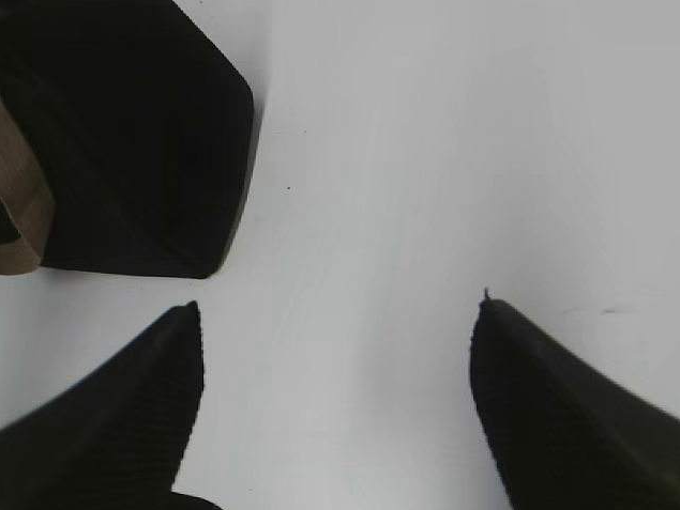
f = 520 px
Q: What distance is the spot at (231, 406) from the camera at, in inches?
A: 14.7
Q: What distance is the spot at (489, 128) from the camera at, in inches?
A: 15.4
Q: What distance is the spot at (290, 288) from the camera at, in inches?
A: 15.2
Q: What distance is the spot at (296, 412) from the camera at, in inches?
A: 14.3
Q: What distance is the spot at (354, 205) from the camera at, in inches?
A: 15.5
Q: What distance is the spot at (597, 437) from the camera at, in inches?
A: 2.8
